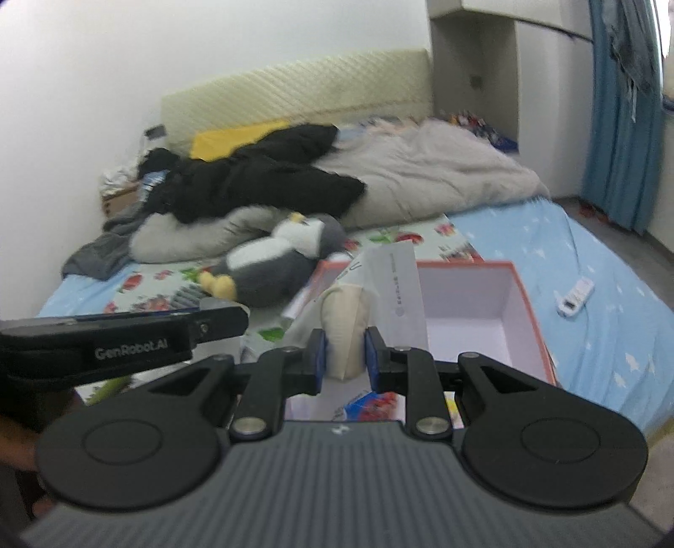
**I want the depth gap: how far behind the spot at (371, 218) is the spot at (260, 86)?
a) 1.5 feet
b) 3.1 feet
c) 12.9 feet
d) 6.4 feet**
b

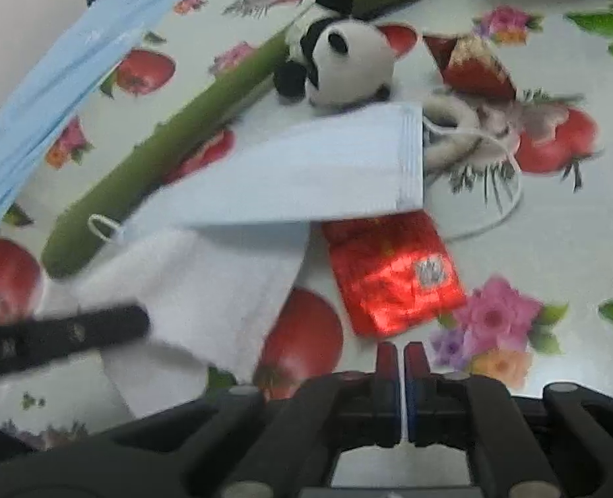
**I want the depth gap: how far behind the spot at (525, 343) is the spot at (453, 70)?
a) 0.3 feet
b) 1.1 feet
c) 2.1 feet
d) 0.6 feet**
a

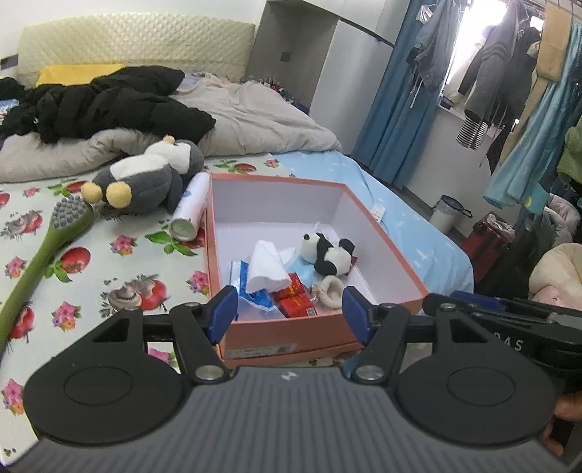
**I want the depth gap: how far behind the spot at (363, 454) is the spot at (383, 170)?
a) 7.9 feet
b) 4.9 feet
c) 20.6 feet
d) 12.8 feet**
a

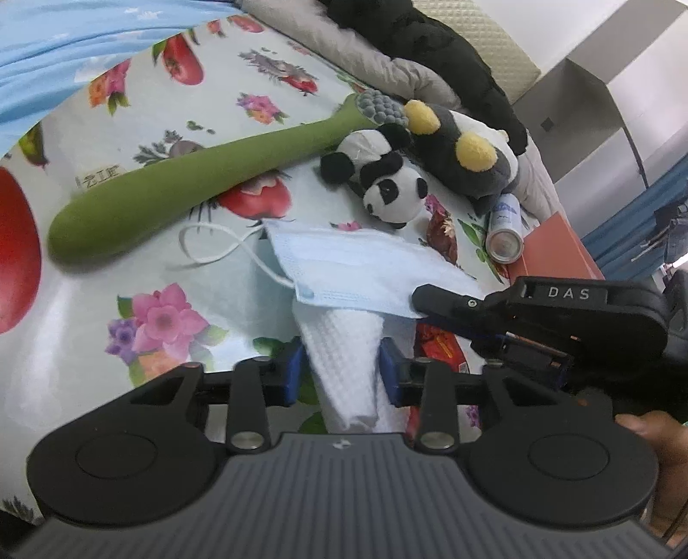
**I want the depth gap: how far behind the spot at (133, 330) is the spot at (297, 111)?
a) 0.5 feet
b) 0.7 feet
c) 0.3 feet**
b

